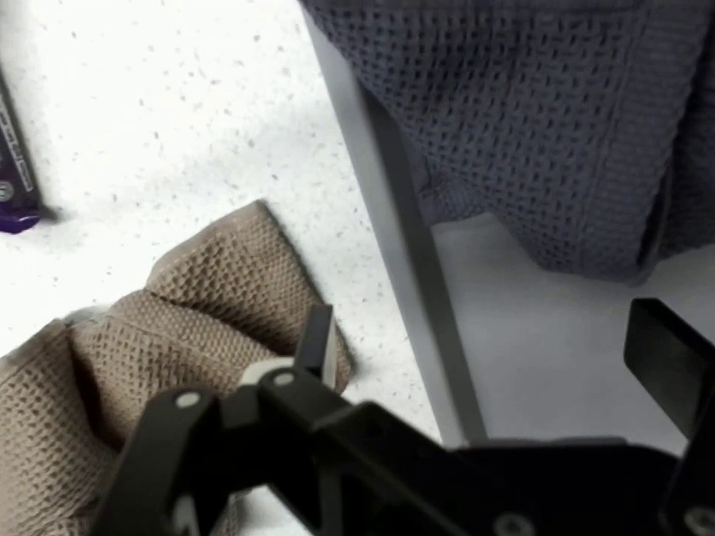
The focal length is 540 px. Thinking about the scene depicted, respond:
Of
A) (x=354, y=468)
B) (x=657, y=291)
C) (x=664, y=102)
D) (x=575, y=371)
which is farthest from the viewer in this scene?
(x=575, y=371)

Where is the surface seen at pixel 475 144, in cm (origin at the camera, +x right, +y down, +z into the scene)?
(3.8, -3.9, 17.2)

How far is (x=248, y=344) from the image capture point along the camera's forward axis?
25.1 centimetres

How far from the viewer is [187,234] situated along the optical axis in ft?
0.84

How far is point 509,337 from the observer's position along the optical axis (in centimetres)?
25.2

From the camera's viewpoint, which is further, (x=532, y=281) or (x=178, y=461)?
(x=532, y=281)

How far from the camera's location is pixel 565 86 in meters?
0.15

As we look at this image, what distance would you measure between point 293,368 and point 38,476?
0.20 m

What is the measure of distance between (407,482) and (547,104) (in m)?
0.12

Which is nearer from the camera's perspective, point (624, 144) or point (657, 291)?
point (624, 144)

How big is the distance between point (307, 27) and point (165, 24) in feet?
0.20

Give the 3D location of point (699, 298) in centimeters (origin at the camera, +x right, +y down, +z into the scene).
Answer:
(14.5, 1.3, 22.6)

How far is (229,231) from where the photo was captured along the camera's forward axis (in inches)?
9.77

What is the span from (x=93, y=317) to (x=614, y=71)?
10.57 inches

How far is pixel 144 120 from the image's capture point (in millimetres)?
231

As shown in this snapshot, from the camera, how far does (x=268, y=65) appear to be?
8.29 inches

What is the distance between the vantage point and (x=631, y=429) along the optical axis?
267 mm

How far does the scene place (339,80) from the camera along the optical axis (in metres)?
0.19

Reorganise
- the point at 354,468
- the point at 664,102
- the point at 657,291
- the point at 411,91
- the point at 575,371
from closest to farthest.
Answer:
the point at 354,468 < the point at 664,102 < the point at 411,91 < the point at 657,291 < the point at 575,371

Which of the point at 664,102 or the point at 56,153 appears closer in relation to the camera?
the point at 664,102

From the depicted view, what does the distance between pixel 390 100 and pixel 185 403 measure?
0.374ft

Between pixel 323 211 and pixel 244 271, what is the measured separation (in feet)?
0.16

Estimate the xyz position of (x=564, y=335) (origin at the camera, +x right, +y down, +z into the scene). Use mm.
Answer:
(95, 31, 246)
